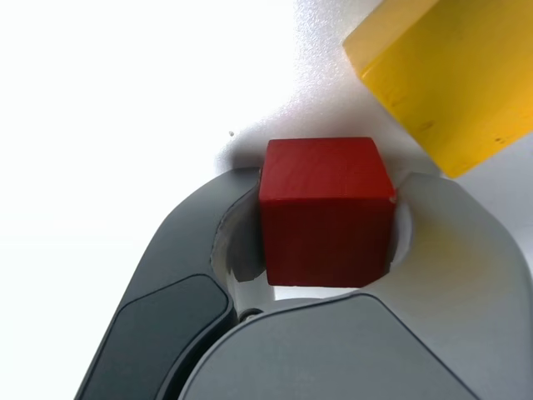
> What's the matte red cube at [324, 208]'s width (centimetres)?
4.0 cm
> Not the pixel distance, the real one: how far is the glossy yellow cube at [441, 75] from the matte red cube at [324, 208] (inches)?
1.8 in
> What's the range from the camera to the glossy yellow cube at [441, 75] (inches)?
2.8 in
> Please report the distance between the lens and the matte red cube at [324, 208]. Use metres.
0.096 m
